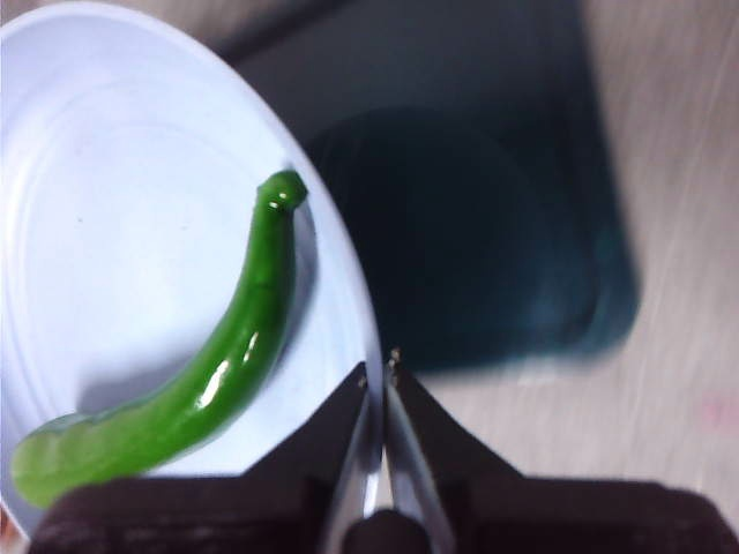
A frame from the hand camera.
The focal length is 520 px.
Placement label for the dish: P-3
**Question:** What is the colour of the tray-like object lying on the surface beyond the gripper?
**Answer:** It is a dark teal, almost black.

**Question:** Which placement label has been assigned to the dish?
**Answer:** P-3

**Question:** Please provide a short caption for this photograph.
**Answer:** Gripper holding a dish containing a green pepper

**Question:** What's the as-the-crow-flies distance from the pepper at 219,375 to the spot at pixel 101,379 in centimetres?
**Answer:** Around 7.4 centimetres

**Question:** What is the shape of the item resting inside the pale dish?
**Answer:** It is long and curved, with a small rounded knob at one end.

